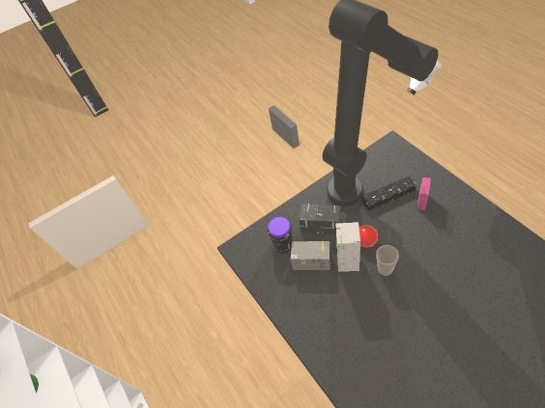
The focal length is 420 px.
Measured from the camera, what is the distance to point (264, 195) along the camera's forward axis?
273.0 centimetres

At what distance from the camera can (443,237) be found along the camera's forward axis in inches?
53.47

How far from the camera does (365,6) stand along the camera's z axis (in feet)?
3.235

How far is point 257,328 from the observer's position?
2.220 meters

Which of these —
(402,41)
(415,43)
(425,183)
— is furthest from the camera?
(425,183)

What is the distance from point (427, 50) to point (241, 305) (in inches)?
64.37

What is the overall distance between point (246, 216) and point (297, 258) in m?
1.365

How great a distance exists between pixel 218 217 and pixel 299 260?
4.688 feet

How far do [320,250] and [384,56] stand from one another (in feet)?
1.977

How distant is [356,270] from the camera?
4.376 ft

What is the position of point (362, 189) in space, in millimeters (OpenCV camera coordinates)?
(324, -51, 1481)

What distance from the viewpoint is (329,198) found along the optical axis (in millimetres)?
1510

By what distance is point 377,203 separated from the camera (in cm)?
144.4

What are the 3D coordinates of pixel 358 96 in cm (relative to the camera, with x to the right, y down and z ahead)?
(24.2, -29.8, 115.1)

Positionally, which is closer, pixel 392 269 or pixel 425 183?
pixel 392 269

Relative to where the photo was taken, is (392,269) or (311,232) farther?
(311,232)

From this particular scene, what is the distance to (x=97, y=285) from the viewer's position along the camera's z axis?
2.525 metres
